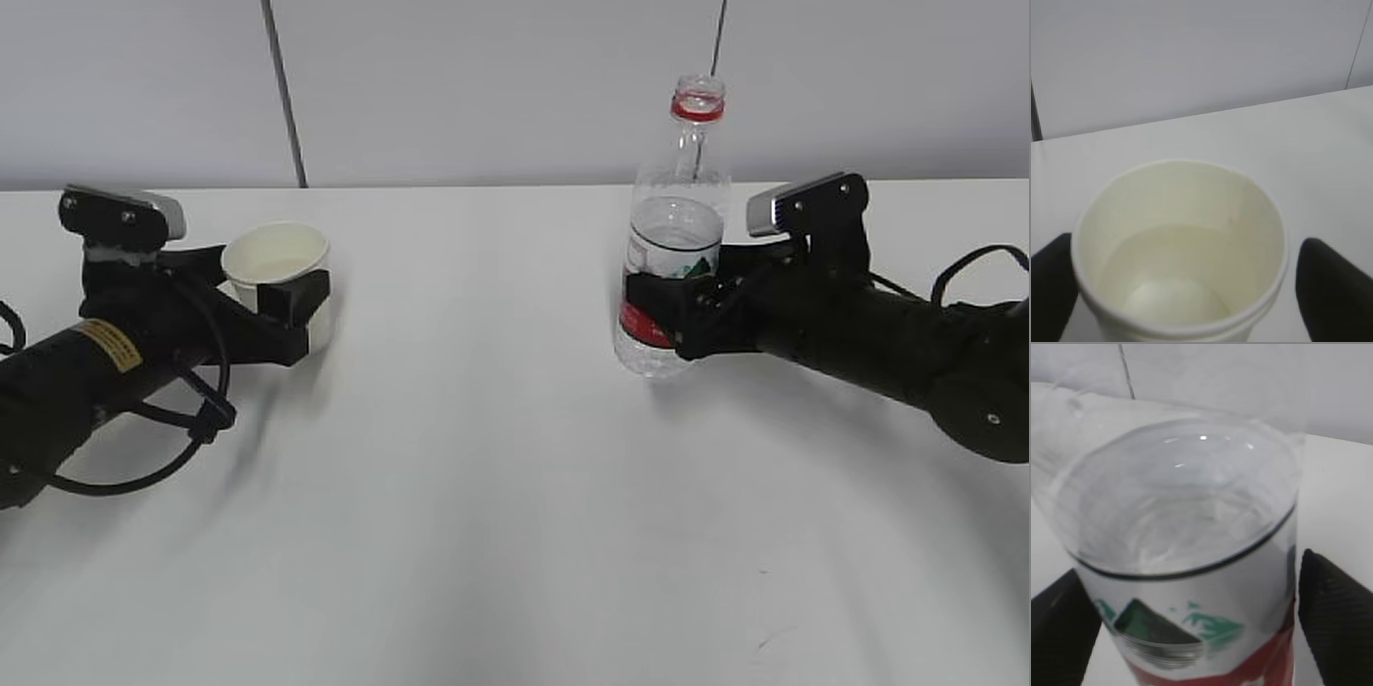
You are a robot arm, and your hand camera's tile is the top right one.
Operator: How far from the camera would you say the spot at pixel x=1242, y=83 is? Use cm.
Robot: Its depth is about 40.4 cm.
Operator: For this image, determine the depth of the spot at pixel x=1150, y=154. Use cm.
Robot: Looks like 30.7 cm.
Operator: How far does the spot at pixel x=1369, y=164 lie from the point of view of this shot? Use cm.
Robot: I'd estimate 32.0 cm.
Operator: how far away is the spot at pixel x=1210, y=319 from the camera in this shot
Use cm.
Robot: About 18.0 cm.
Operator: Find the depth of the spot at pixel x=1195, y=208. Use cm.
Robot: About 16.0 cm from the camera.
